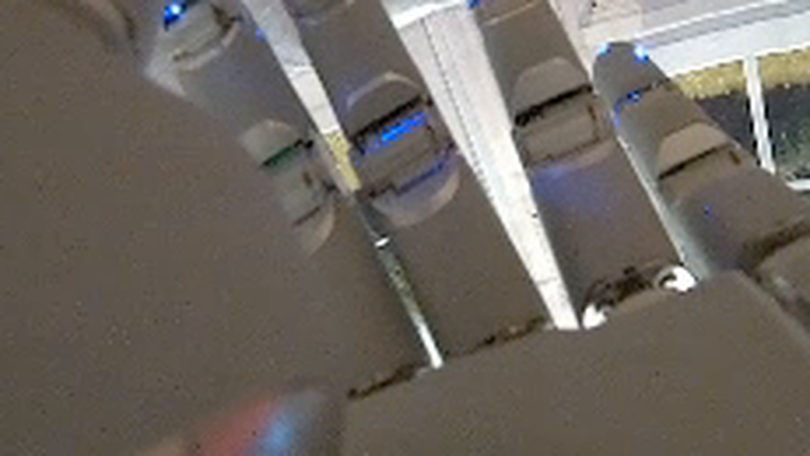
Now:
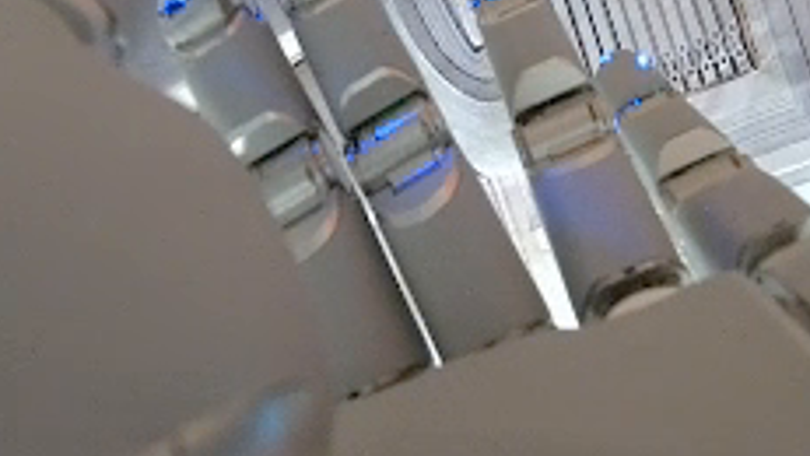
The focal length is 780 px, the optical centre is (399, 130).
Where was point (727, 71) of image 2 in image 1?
out of view
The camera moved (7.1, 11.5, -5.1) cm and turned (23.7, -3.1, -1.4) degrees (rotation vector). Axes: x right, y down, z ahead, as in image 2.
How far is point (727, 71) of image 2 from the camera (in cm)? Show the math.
Same point in image 1: out of view, so can't triangulate
Depth ≈ 62.0 cm
